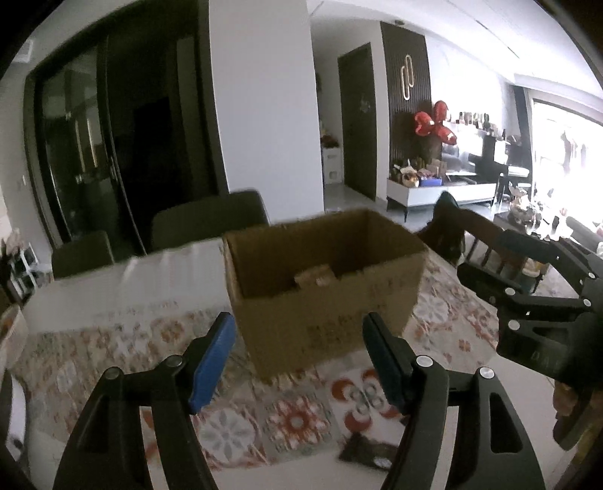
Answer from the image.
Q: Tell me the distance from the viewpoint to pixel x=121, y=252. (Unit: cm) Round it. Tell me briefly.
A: Depth: 138cm.
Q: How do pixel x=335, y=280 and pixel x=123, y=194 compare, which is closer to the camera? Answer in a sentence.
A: Pixel x=335, y=280 is the nearer one.
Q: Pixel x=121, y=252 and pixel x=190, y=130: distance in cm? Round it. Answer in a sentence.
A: My estimate is 103cm.
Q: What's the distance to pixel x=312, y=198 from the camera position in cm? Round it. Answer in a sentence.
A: Its depth is about 150cm.
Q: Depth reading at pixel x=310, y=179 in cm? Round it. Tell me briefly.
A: Maybe 143cm.
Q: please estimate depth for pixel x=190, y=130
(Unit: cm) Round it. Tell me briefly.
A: Somewhere near 118cm.
